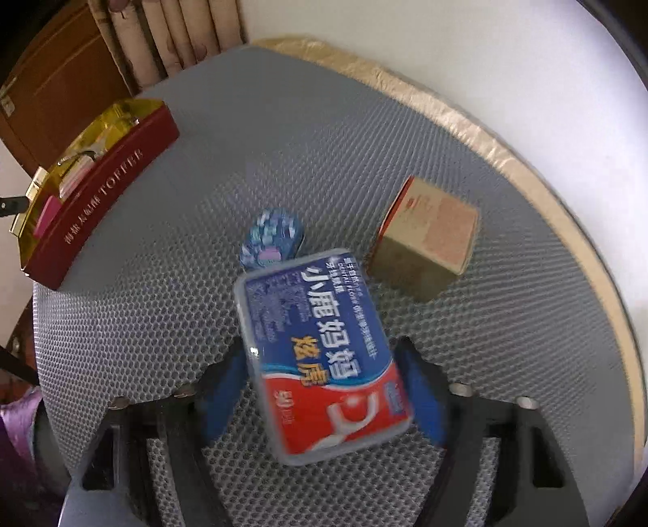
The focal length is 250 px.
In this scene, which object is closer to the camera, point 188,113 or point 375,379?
point 375,379

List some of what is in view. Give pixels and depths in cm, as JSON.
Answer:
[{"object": "brown cardboard cube", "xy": [429, 243], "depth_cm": 11.0}, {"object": "grey honeycomb mat", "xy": [284, 134], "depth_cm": 21.2}, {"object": "small blue packet", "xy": [271, 239], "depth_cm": 14.1}]

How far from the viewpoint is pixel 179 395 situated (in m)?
0.07

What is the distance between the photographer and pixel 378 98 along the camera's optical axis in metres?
0.24

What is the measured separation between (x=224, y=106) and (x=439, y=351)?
0.35 m

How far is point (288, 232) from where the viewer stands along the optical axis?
0.14m

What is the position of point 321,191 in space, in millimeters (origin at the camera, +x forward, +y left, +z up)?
(180, 1, 63)

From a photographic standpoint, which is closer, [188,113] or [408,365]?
[408,365]

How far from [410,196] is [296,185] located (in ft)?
0.32

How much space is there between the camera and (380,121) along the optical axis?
21.9 cm

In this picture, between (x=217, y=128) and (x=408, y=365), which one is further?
(x=217, y=128)

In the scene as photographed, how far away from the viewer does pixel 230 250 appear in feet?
0.53

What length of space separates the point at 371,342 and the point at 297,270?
0.04 m

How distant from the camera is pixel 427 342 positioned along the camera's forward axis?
13.5 cm

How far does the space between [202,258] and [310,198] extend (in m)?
0.09

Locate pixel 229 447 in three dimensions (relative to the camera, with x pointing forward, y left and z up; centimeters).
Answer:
(11.4, 5.4, -10.1)

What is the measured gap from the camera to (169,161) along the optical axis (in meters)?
0.21

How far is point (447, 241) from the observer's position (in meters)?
0.11
